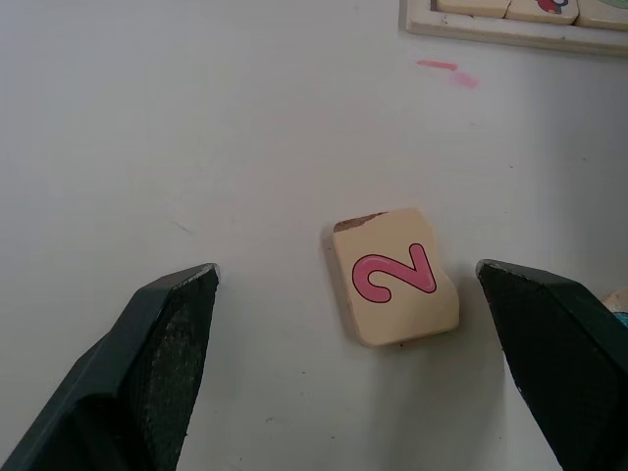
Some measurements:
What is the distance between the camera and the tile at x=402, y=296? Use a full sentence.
The estimated depth of the tile at x=402, y=296 from the camera is 0.102 meters.
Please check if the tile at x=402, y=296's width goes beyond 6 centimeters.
No
